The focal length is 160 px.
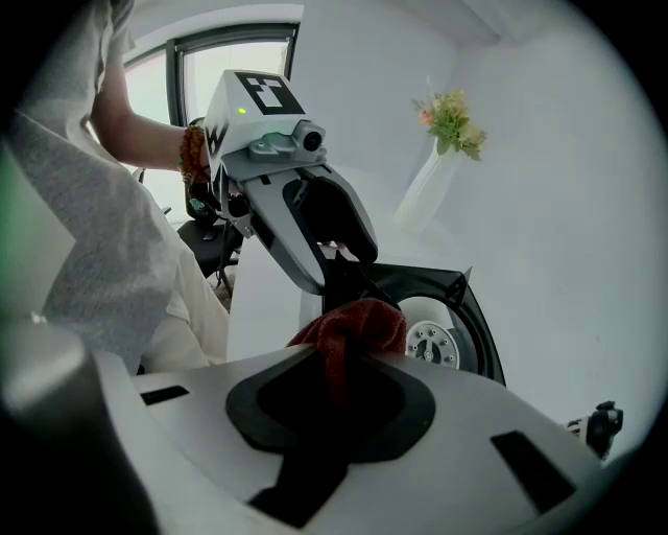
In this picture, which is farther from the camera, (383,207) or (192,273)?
(383,207)

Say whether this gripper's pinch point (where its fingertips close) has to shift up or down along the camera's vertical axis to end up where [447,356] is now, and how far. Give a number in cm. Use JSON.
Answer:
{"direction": "down", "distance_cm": 4.2}

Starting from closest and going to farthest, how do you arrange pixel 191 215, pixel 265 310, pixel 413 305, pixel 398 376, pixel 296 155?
pixel 398 376 → pixel 296 155 → pixel 413 305 → pixel 265 310 → pixel 191 215

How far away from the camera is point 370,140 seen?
2.957 ft

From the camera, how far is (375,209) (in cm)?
44.1

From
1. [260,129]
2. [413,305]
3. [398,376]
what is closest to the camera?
[398,376]

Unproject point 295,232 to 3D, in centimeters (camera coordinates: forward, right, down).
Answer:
(9.9, -2.4, -2.3)

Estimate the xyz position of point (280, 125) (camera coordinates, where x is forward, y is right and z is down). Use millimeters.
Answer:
(93, -41, -108)

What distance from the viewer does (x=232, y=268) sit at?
1170mm

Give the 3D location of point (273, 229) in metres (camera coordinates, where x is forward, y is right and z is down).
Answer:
(0.093, -0.037, -0.023)

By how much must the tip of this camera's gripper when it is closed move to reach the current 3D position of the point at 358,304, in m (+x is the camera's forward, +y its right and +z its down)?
(0.008, 0.026, -0.025)

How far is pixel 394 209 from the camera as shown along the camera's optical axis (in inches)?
18.28

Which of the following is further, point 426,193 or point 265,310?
point 426,193

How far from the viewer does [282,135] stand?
0.333 ft

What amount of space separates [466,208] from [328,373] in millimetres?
1087

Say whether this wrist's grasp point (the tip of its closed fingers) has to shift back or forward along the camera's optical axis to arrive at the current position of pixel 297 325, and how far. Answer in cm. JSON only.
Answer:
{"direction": "forward", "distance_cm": 9.8}

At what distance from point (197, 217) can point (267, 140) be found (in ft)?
4.117

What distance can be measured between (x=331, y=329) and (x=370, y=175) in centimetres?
71.9

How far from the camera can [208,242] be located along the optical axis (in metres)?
0.837

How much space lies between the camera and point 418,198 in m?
0.341

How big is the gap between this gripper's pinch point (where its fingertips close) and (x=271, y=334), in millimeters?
120

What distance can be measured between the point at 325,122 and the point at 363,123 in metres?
0.256

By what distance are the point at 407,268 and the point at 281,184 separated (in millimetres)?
172

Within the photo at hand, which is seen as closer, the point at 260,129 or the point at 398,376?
the point at 398,376

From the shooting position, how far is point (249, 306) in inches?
8.29

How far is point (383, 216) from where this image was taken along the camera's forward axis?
425 mm

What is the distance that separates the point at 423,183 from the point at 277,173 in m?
0.357
